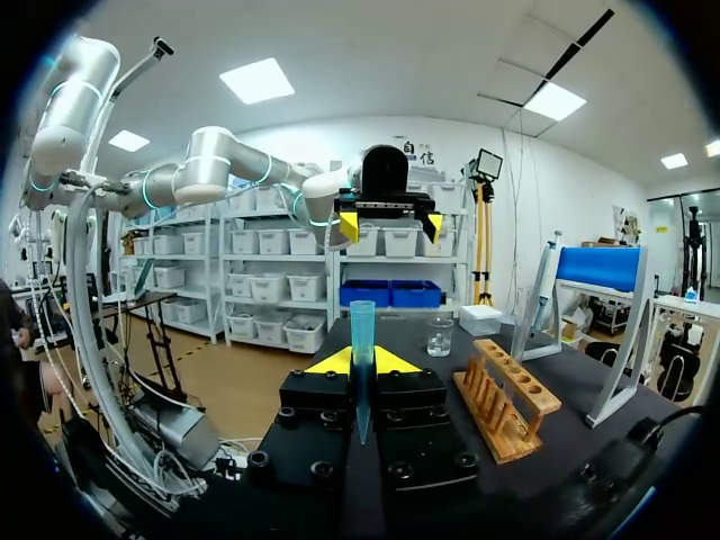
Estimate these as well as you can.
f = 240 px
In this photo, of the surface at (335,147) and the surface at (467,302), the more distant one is the surface at (335,147).
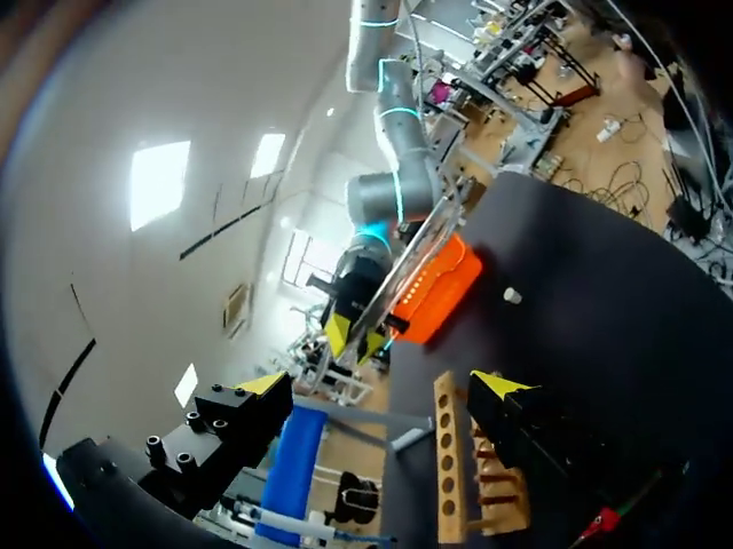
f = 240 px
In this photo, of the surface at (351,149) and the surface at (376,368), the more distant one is the surface at (351,149).
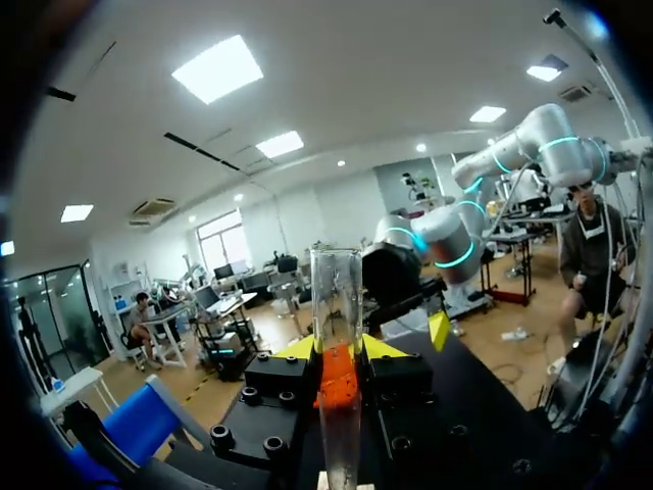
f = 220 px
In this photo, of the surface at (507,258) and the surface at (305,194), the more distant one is the surface at (305,194).
